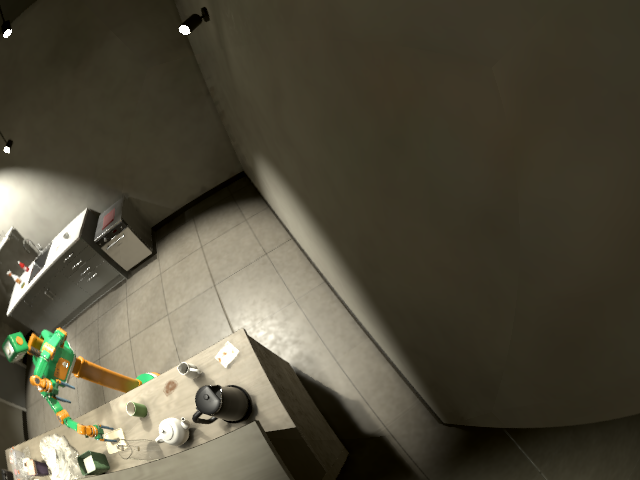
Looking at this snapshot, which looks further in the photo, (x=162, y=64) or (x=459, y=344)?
(x=162, y=64)

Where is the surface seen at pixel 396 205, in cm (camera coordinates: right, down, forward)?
(17.8, -8.0, 57.1)

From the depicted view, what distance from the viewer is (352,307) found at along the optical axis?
171.3cm

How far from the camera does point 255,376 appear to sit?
991 mm

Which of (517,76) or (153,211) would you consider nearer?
(517,76)

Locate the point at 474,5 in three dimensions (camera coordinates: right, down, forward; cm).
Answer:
(17.2, -26.1, 15.8)

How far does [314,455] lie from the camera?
2.429ft

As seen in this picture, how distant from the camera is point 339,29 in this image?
0.364 meters

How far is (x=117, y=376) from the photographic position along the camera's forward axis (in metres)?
1.302

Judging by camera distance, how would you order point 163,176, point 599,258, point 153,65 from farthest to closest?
1. point 163,176
2. point 153,65
3. point 599,258

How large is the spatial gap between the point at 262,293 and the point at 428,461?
186.2 centimetres

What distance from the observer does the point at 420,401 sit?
1372 mm

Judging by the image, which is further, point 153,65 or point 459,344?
point 153,65

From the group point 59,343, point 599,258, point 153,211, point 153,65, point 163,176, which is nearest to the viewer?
point 599,258

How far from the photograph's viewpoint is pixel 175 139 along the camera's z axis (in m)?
2.481

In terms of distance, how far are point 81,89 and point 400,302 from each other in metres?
3.317

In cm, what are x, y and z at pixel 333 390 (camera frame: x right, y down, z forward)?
(9.3, 103.9, 154.4)

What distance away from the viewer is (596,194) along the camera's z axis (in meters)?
0.155

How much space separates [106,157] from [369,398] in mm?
3473

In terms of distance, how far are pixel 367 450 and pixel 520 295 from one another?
1.556m

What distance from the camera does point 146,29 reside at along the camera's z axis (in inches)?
58.69

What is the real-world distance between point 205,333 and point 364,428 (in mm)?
1505

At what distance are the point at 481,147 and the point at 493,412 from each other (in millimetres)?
842
